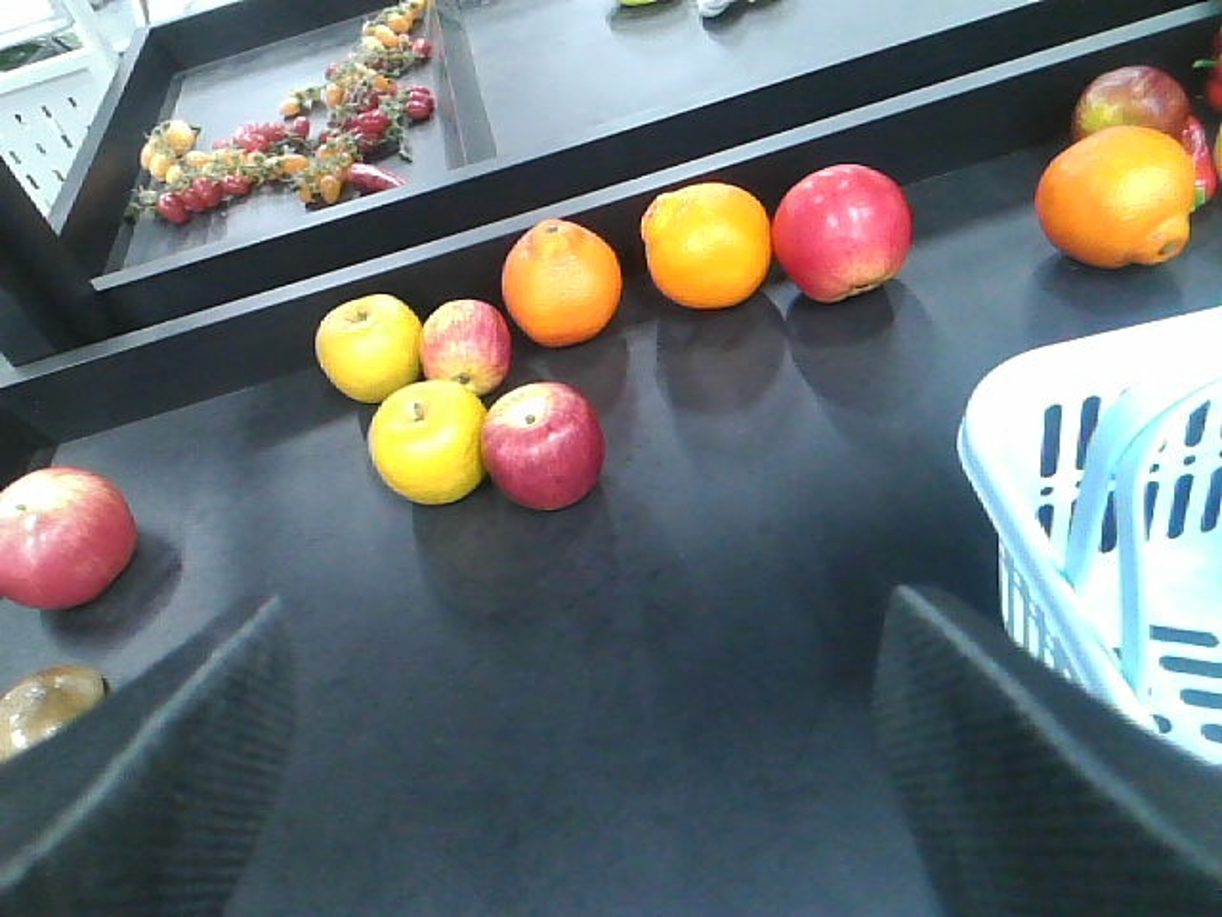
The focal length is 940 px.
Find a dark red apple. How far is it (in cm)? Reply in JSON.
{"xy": [842, 224], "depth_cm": 63.7}
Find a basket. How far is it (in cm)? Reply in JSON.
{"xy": [1089, 434], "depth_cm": 44.3}
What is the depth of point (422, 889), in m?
0.455
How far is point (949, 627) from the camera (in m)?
0.108
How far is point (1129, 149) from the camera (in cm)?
60.4
